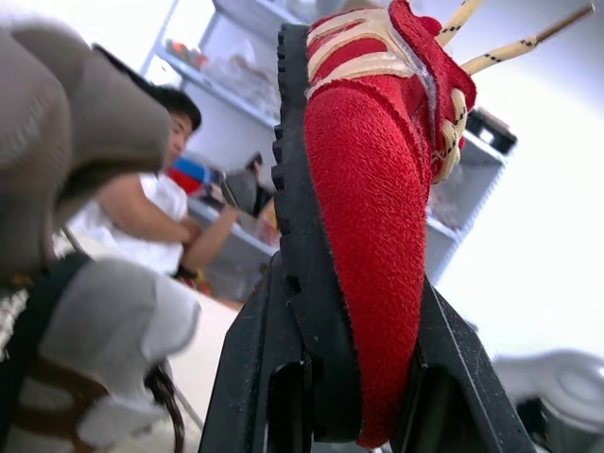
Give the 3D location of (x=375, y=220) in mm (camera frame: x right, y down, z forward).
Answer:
(12, -1, 61)

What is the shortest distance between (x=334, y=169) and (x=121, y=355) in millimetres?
133

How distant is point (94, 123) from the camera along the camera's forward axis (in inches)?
5.84

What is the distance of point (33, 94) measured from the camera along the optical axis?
7.9 cm

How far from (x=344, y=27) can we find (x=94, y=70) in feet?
0.364

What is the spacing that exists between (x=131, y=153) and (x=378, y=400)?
14.8 cm

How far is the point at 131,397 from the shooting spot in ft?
0.515

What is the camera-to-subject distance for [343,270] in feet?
0.202

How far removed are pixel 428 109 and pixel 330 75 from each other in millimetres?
25

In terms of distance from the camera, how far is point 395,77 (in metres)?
0.084

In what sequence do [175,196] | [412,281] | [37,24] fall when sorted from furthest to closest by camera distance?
1. [175,196]
2. [37,24]
3. [412,281]

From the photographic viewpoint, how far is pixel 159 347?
159mm

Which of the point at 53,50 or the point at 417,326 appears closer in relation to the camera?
the point at 417,326

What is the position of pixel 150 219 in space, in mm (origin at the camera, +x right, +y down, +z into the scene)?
(-408, -18, 1001)

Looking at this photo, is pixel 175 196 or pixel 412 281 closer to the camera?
pixel 412 281

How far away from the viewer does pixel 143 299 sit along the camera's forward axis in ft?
0.528

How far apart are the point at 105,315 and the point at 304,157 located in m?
0.120

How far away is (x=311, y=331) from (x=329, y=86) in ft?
0.157

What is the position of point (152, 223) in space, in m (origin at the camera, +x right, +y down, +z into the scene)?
(-0.406, -0.008, 1.008)

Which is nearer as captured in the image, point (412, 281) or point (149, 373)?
point (412, 281)

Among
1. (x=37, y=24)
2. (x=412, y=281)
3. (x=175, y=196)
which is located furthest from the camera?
(x=175, y=196)

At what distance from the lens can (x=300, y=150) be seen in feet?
0.275

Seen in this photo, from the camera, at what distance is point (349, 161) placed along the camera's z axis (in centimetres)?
6.5
